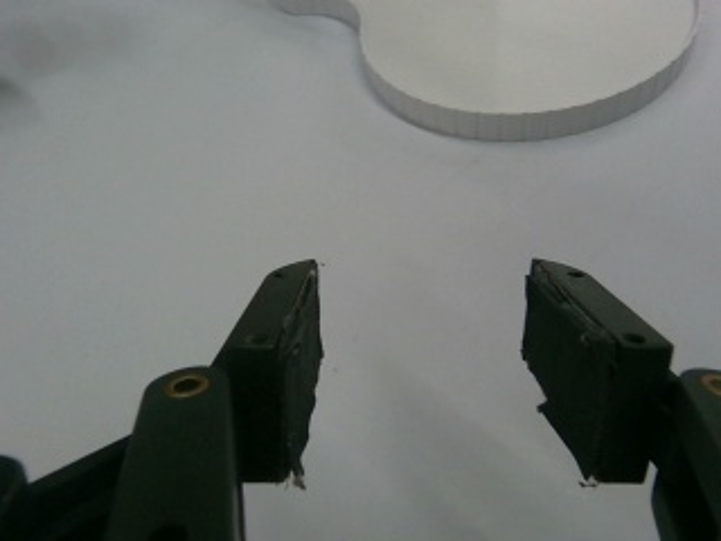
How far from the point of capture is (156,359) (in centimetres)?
19.8

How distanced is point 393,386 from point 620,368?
10.9cm

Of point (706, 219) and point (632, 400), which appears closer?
point (632, 400)

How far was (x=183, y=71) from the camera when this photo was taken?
31.0 cm

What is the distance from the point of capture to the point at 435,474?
6.00 inches

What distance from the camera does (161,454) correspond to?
5.6 centimetres

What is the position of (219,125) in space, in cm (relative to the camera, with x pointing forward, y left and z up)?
(27.2, 7.7, 8.0)

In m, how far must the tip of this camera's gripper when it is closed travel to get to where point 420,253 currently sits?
0.088

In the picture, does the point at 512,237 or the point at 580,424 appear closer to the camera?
the point at 580,424

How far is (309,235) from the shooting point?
216mm

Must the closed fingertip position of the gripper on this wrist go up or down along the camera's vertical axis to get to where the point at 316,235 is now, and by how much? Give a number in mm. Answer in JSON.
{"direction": "up", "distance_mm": 22}

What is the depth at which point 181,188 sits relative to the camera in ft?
0.821

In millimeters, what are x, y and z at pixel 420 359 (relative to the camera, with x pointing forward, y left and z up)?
(174, -22, -32)

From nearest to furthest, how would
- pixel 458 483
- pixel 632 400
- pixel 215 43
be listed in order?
pixel 632 400 → pixel 458 483 → pixel 215 43

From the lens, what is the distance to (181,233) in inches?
9.19

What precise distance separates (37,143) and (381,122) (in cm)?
21.1

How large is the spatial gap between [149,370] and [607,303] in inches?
6.81

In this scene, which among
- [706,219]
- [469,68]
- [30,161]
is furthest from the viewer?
[30,161]

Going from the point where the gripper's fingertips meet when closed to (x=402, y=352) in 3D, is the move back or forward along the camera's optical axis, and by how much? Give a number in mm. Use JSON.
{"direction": "forward", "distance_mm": 65}

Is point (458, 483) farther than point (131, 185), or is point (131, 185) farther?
point (131, 185)

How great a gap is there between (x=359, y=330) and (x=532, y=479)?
0.254 feet

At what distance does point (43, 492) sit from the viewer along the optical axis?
2.36 inches

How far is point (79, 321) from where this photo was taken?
217 mm

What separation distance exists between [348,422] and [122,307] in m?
0.116

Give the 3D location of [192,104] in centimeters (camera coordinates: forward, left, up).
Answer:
(28.8, 9.7, 9.6)

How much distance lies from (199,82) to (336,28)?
0.090 m

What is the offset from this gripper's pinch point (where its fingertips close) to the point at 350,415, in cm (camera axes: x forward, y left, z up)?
(5.7, 1.7, -4.3)
